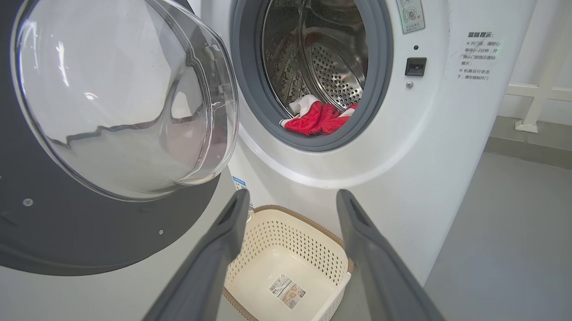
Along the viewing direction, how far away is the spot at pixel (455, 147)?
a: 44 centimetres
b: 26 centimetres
b
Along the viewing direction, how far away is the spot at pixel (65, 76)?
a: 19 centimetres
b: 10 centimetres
a
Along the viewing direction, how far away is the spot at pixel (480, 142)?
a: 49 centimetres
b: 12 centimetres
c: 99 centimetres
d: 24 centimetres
d
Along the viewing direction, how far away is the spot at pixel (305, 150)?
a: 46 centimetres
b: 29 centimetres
a
